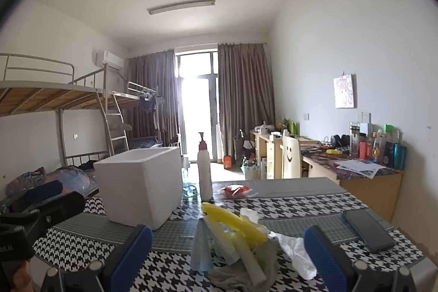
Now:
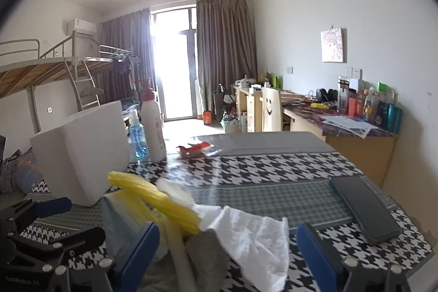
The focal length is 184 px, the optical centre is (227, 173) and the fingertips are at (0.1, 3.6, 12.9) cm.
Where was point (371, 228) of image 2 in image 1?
[371, 241]
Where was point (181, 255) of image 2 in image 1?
[251, 257]
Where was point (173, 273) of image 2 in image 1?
[244, 271]
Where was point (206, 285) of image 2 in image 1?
[271, 272]
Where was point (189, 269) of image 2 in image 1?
[257, 265]
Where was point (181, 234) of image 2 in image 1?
[248, 245]
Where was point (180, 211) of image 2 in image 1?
[256, 227]
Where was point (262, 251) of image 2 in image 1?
[299, 257]
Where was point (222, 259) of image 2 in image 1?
[276, 261]
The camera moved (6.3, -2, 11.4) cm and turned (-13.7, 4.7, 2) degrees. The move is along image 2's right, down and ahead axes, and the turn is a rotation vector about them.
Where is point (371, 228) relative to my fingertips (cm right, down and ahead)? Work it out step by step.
Same point in image 1: (371, 241)
Lens distortion: too large to triangulate
Depth ~ 18.8 cm
Right of the camera ~ 19.9 cm
Down from the camera ~ 7.6 cm
From the fingertips = (right, down, depth) - fingertips = (19.9, 7.6, 18.8) - (0.1, 3.6, 12.9) = (19.8, 4.0, 5.9) cm
Between the fingers? no
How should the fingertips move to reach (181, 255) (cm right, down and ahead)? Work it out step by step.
Same point in image 1: (251, 257)
Lens distortion: too large to triangulate
Depth ~ 16.5 cm
Right of the camera ~ -4.5 cm
Down from the camera ~ 8.1 cm
From the fingertips = (right, down, depth) - fingertips = (-4.5, 8.1, 16.5) - (0.1, 3.6, 12.9) = (-4.6, 4.5, 3.6) cm
Between the fingers? no
